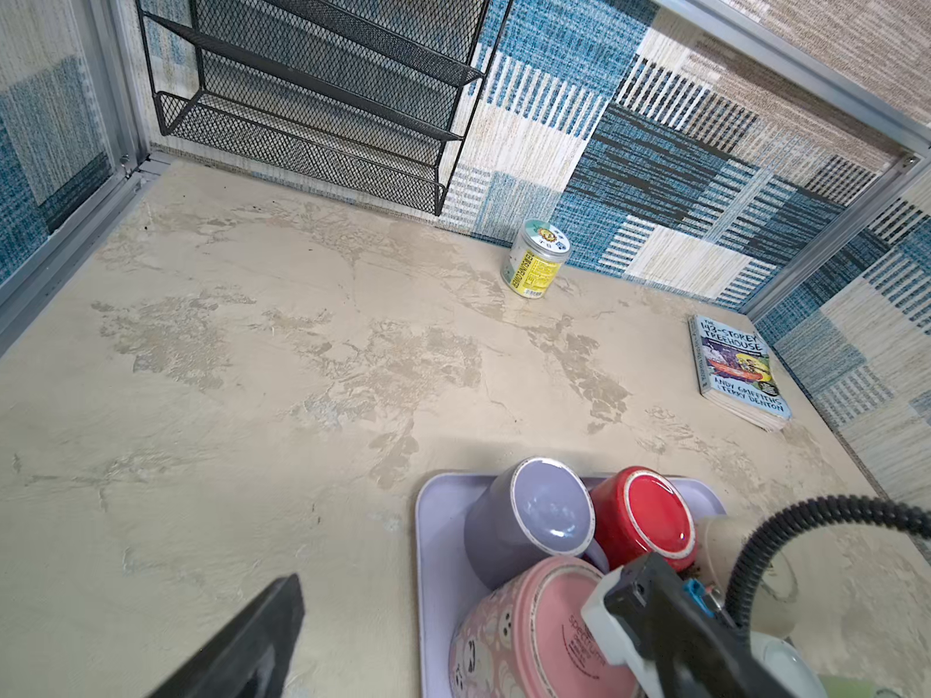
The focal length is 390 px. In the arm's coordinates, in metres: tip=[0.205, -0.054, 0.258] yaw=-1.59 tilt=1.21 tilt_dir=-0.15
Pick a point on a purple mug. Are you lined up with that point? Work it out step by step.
Purple mug: at (532, 519)
Where the gripper would land if lowered vertically: (347, 655)
Offset right in the image ≈ 0.113 m
Offset up in the image ≈ 0.072 m
Image right, in the arm's axes = (cos(yaw), sin(yaw)) = (cos(-1.59), sin(-1.59)) = (-0.019, -1.000)
Image up, in the arm's axes = (-sin(yaw), cos(yaw)) = (1.000, -0.019)
Move = offset right × image right + offset up × image up = 0.113 × (-0.019, -1.000) + 0.072 × (1.000, -0.019) = (0.070, -0.114) m
New position = tip + move = (0.205, -0.054) + (0.070, -0.114) = (0.275, -0.168) m
Length of the move = √(0.070² + (-0.114)²) = 0.134 m
Lined up (within 0.02 m)? 0.134 ≥ 0.02, so no
